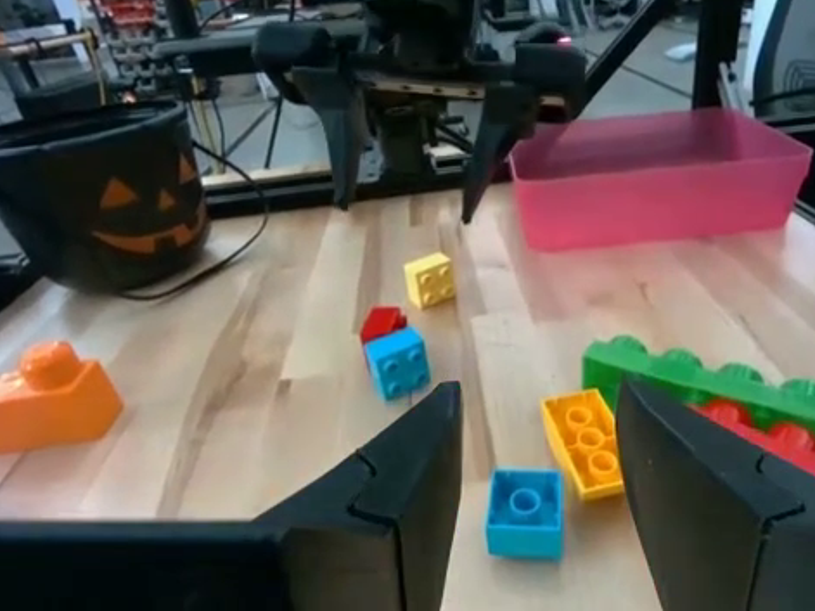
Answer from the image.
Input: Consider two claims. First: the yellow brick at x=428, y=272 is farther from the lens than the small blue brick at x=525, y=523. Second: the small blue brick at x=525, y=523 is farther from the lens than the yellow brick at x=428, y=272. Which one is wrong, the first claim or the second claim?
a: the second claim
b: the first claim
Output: a
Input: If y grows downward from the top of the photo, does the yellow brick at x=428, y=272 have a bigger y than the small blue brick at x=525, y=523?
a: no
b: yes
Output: a
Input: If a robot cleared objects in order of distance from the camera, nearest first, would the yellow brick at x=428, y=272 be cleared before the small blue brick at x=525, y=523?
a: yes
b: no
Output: b
